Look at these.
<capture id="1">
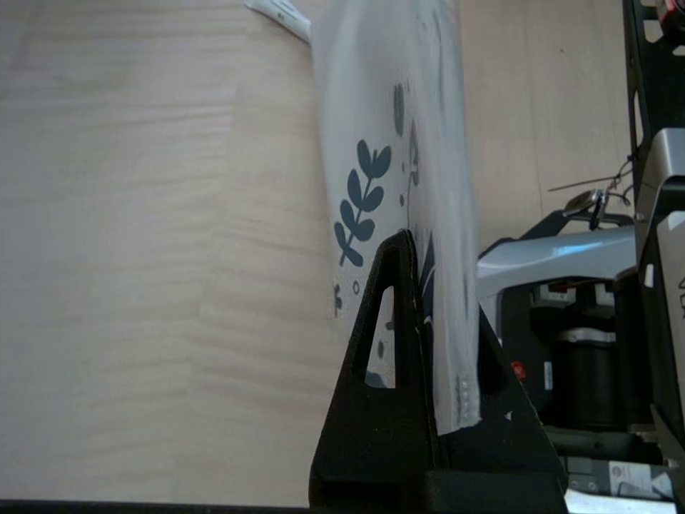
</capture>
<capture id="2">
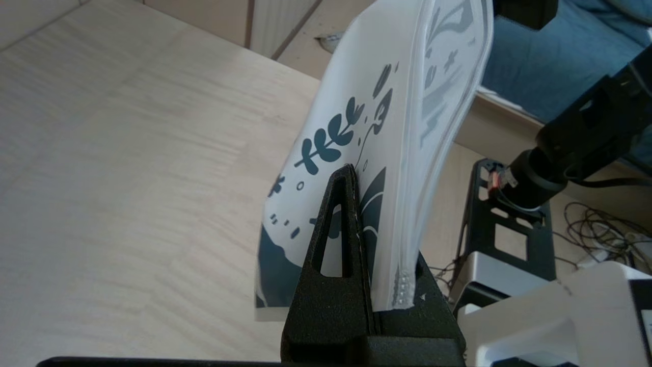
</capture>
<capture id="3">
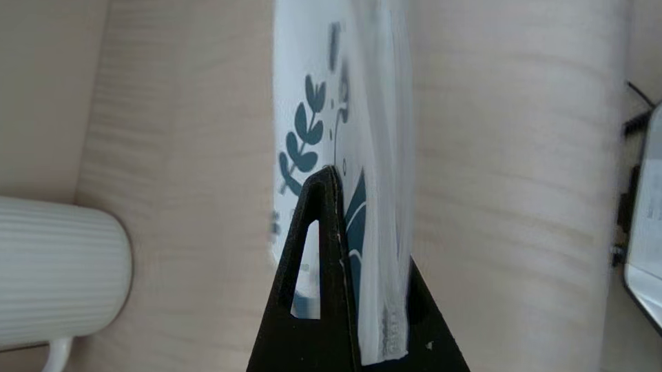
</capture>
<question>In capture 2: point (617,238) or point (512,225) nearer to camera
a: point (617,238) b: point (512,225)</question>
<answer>b</answer>
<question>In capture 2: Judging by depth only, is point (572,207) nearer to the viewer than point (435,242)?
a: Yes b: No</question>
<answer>b</answer>
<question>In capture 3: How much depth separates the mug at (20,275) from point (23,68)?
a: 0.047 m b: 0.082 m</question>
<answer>b</answer>
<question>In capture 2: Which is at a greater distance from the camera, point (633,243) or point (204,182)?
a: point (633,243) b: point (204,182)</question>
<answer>a</answer>
